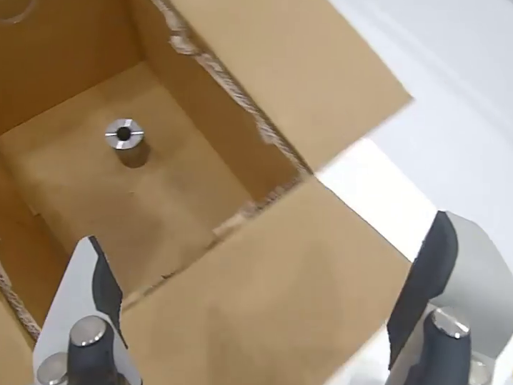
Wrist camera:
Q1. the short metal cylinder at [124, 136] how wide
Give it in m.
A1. ~0.039 m

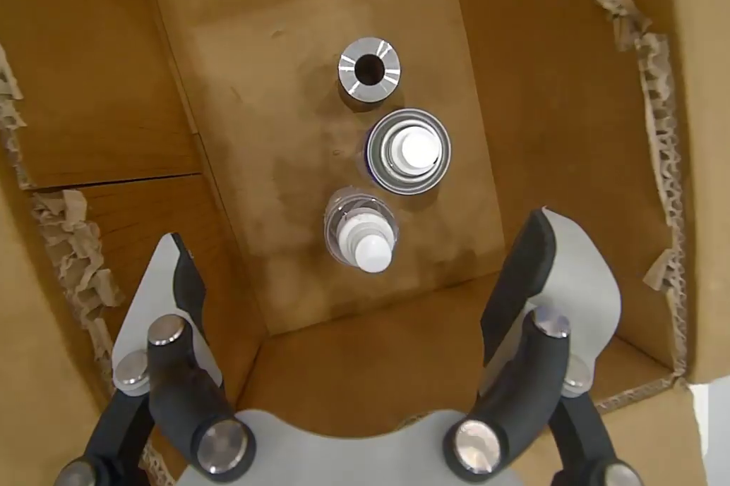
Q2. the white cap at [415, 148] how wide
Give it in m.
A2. ~0.025 m

